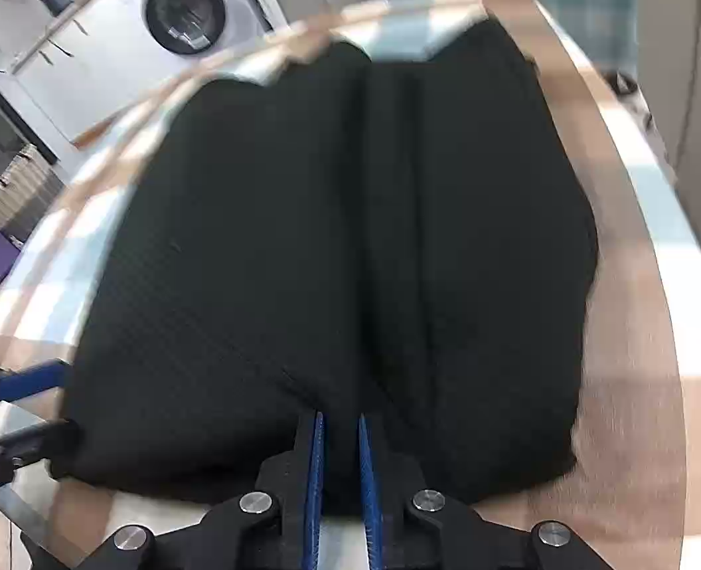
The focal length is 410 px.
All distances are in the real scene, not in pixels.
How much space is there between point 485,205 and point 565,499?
0.123 metres

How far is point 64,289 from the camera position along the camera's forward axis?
1.069 feet

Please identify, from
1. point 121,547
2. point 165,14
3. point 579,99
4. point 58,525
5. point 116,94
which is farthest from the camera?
point 116,94

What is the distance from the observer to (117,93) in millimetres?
2100

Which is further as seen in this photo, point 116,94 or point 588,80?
point 116,94

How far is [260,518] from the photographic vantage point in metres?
0.066

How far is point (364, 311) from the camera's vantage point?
154 mm

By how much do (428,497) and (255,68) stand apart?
544 mm

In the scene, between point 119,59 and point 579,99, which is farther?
point 119,59

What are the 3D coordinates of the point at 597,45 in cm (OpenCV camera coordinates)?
(66.0, -65.7, 79.5)

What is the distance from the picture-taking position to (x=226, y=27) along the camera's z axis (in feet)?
5.796

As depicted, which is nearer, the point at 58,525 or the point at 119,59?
the point at 58,525

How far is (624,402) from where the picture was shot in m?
0.132

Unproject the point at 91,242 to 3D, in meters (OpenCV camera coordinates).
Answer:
(-0.267, -0.049, 0.357)

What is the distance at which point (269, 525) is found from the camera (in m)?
0.067

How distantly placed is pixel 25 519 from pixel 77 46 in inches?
106.17

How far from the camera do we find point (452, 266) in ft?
0.510

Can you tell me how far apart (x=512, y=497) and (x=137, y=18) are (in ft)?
8.357

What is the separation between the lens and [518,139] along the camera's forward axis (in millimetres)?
183

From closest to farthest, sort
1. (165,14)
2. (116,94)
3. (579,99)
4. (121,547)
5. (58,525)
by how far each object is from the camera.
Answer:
1. (121,547)
2. (58,525)
3. (579,99)
4. (165,14)
5. (116,94)

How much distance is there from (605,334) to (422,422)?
9.5 cm

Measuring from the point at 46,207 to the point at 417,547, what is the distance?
72.27 inches

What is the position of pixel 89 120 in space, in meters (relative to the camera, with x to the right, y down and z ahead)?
(-1.805, -1.207, 2.255)
